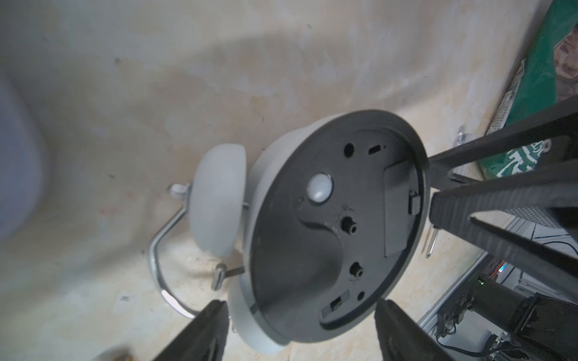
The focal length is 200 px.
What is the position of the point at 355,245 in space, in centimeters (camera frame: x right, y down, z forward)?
(3.0, 2.5, 9.8)

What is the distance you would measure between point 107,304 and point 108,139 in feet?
0.256

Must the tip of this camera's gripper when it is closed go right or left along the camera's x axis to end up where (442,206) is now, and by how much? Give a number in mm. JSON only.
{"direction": "right", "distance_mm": 67}

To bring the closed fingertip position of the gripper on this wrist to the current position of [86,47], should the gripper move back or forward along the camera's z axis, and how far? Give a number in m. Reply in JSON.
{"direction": "back", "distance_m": 0.020}

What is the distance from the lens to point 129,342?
0.112 metres

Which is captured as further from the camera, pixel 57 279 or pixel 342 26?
pixel 342 26

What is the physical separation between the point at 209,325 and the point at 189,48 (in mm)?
111

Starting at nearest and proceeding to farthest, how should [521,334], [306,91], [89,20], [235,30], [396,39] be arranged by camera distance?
[89,20] → [235,30] → [306,91] → [396,39] → [521,334]

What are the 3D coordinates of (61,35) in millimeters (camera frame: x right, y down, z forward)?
(-83, -51, 72)

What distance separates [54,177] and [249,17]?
10.5cm

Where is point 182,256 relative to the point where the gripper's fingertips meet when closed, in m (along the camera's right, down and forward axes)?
(-0.064, -0.015, 0.019)

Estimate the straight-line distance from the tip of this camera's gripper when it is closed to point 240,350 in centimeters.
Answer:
9.5

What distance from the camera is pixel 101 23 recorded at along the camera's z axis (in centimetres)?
7.6

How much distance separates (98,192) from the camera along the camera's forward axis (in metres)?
0.089

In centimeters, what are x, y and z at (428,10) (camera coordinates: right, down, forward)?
(10.2, -12.7, 15.4)

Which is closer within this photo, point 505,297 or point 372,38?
point 372,38

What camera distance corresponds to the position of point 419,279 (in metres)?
0.272

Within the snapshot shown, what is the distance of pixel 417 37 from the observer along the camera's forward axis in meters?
0.155

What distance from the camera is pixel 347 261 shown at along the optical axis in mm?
98

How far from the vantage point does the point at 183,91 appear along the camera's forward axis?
0.307 feet

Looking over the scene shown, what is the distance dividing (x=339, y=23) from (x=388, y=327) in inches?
5.96

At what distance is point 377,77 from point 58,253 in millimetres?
201

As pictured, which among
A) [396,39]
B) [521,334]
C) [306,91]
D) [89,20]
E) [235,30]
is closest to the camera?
[89,20]

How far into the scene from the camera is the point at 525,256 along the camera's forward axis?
7.8cm

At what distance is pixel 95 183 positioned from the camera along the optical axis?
0.087 meters

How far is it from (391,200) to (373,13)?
116mm
